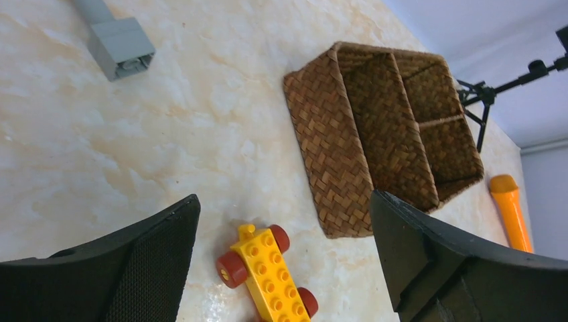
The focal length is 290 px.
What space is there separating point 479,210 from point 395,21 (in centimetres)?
39.8

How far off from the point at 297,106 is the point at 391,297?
223mm

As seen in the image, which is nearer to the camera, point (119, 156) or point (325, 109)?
point (119, 156)

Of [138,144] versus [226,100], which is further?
[226,100]

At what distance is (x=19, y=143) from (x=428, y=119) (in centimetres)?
48.2

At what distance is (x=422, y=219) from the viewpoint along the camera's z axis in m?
0.111

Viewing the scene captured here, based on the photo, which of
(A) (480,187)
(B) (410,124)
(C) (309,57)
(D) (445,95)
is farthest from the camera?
(A) (480,187)

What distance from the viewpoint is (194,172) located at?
0.245m

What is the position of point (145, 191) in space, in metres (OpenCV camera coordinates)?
(-0.109, 0.023, 0.219)

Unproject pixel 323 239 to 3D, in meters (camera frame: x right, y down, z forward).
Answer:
(0.038, 0.084, 0.312)

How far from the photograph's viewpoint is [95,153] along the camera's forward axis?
8.05 inches

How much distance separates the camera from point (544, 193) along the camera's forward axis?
770 mm

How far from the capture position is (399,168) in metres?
0.348

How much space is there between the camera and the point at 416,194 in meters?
0.338

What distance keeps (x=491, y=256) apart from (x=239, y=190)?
0.705 feet

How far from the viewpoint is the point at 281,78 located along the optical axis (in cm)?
32.8

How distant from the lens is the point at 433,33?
1.905 ft
